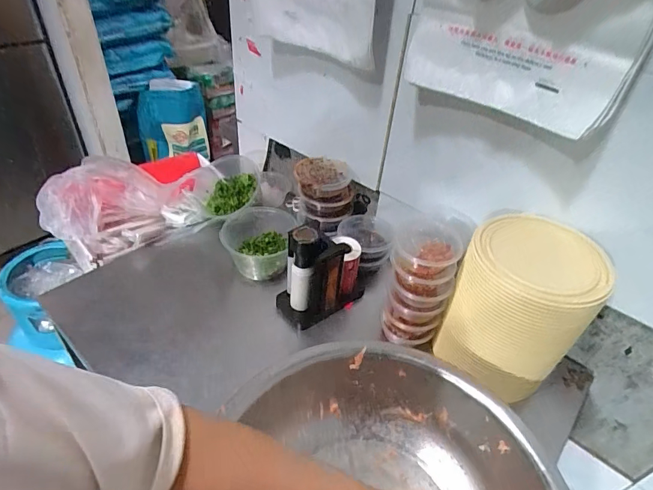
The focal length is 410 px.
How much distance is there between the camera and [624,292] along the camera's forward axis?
57.9 cm

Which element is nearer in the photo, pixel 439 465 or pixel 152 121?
pixel 439 465

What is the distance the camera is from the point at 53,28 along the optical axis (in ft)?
4.601

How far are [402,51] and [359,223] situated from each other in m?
0.310

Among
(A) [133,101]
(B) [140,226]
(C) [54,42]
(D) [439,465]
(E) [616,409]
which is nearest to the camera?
(D) [439,465]

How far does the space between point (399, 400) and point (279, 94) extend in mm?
629

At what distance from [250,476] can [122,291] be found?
49.3 cm

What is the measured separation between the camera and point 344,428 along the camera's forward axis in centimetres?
54.2

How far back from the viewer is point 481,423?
0.489 m

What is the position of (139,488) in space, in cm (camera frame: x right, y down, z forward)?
(-12.2, 15.8, 26.7)

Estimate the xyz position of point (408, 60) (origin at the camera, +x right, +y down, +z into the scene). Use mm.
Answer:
(116, -261, 581)

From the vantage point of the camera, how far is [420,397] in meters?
0.533

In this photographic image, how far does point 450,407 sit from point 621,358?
304 millimetres

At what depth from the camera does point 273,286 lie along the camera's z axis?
0.727 meters

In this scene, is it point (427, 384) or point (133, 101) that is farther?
point (133, 101)

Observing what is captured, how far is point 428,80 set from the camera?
1.862 ft

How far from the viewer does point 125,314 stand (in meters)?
0.695

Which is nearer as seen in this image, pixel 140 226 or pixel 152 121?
pixel 140 226

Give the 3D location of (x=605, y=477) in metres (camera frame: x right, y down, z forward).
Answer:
(0.491, 0.408, 0.721)

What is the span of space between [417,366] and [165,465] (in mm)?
325

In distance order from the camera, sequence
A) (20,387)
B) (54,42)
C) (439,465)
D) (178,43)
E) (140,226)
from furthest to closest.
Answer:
1. (178,43)
2. (54,42)
3. (140,226)
4. (439,465)
5. (20,387)

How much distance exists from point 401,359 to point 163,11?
1652mm

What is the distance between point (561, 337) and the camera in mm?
511
